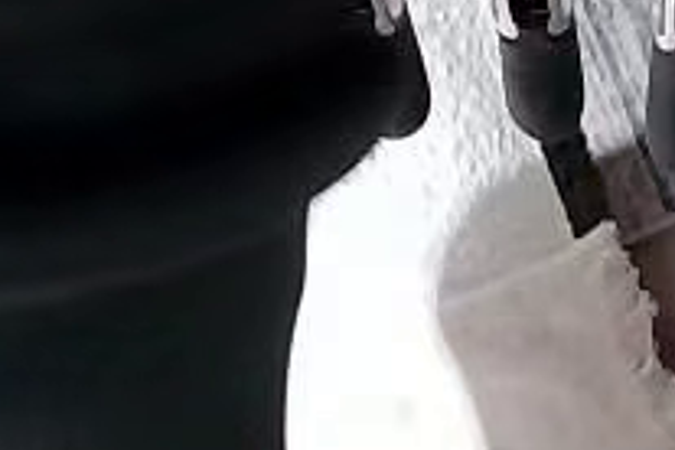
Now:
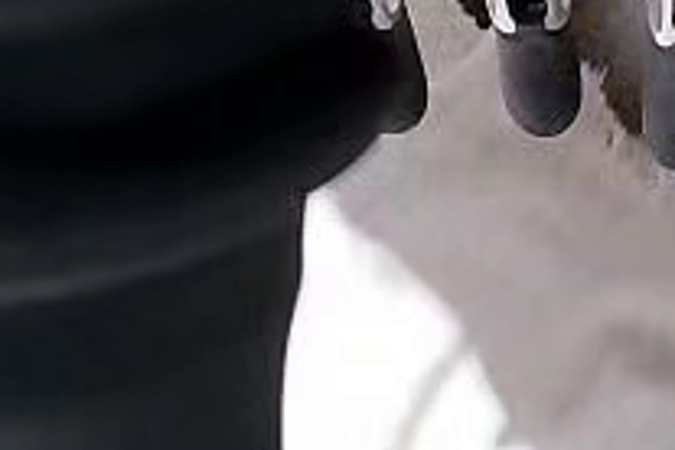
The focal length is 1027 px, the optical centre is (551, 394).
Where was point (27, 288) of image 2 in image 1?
on the gripper
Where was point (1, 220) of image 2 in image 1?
on the gripper
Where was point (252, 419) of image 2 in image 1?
on the gripper
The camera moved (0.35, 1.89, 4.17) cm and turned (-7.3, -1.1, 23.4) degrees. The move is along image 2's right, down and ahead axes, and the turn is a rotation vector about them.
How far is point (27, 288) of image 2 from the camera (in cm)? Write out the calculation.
Match in image 1: it moves with the camera, so can't triangulate
Estimated depth ≈ 5.7 cm
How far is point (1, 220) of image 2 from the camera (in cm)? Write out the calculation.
Match in image 1: it moves with the camera, so can't triangulate
Estimated depth ≈ 5.5 cm
